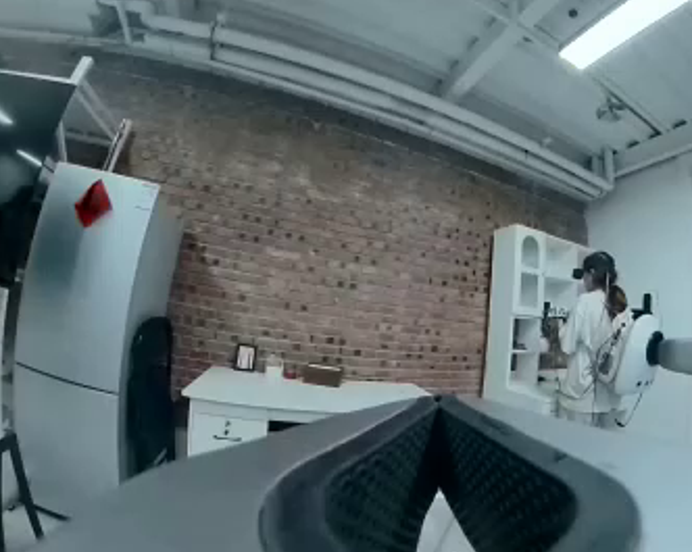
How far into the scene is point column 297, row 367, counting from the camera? 6.1 ft
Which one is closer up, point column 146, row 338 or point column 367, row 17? point column 146, row 338
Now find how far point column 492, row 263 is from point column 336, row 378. 4.5 ft
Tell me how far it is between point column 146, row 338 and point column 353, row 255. 3.9 ft
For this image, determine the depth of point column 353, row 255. 6.5 ft
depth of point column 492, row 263 7.0 ft
